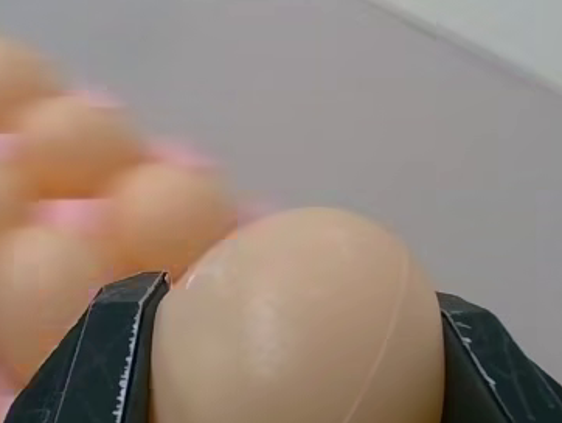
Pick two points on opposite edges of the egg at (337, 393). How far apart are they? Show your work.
Real size ~ 3.4 cm
Edge pixels: (151, 379), (441, 401)
Size in the image = sqrt((441 - 151)**2 + (401 - 379)**2) = 291 px
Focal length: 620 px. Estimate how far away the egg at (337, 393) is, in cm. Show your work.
Distance from the camera = focal length * real size / size in the image = 620 * 3.4 / 291 = 7.2 cm
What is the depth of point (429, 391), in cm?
7.2
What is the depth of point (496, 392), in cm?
6.5
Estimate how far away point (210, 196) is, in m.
0.18
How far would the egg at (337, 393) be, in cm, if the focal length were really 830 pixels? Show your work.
Distance from the camera = focal length * real size / size in the image = 830 * 3.4 / 291 = 9.7 cm
